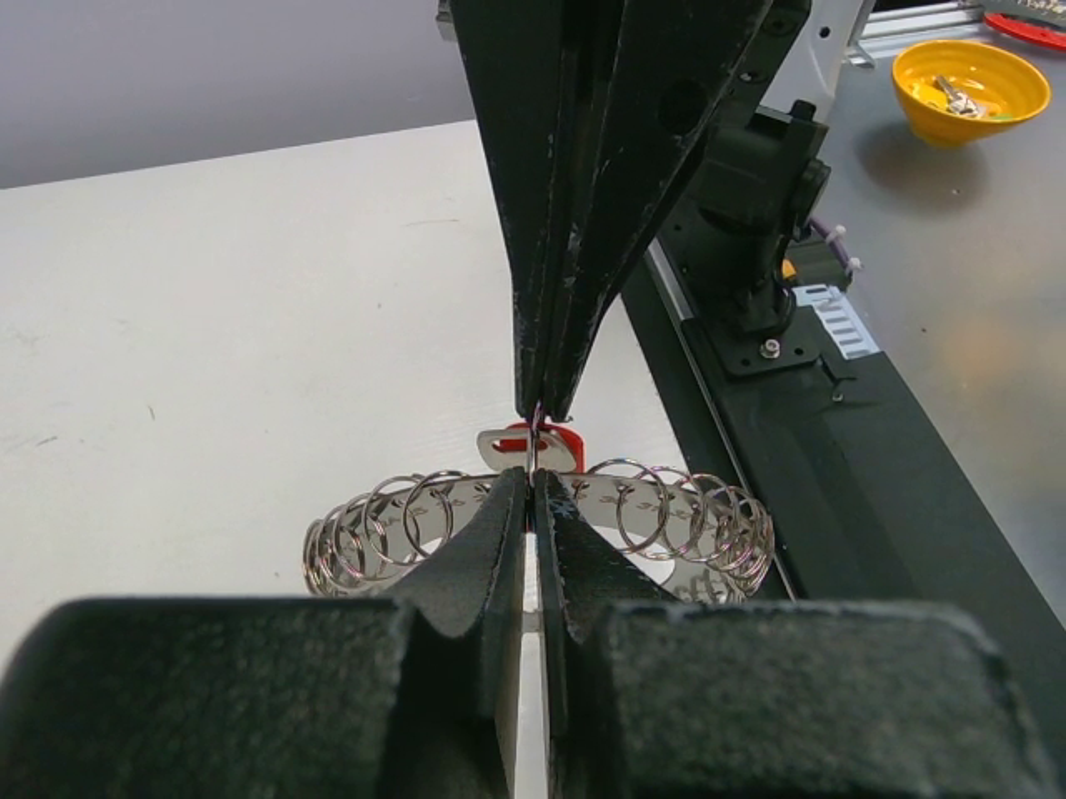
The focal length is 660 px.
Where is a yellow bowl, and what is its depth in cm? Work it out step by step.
Pixel: (1001, 82)
Edge pixels: (902, 107), (1030, 64)
Size in the image = sqrt((1030 - 902)**2 + (107 - 64)**2) = 135 px
Actual size ~ 12.4 cm
Depth = focal length * actual size / size in the image = 660 * 12.4 / 135 = 60.6 cm
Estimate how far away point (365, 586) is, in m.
0.176
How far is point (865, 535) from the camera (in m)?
0.385
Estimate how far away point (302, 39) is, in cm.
60.0
